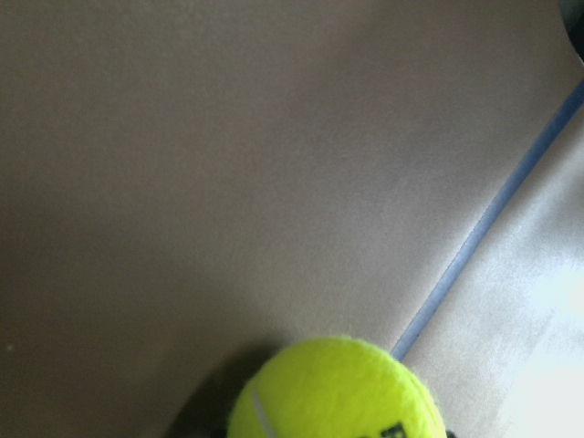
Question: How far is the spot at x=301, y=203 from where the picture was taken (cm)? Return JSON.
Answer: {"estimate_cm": 14.7}

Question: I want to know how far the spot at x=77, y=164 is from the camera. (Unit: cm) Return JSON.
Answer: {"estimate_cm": 10.7}

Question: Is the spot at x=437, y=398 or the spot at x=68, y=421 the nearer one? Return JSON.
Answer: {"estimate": "spot at x=68, y=421"}

